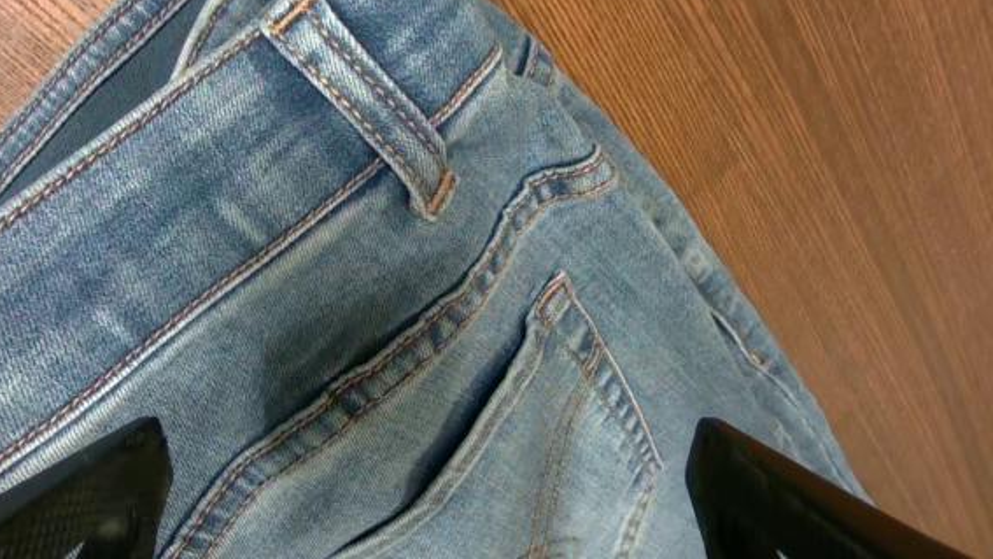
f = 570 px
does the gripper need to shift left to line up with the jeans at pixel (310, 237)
yes
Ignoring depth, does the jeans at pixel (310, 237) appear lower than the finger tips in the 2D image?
No.
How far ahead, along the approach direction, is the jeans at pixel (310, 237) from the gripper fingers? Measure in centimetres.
About 7.3 cm, forward only.
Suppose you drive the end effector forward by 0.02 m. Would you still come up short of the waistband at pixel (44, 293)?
yes
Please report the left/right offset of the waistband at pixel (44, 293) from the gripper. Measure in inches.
My estimate is 3.7 in left.
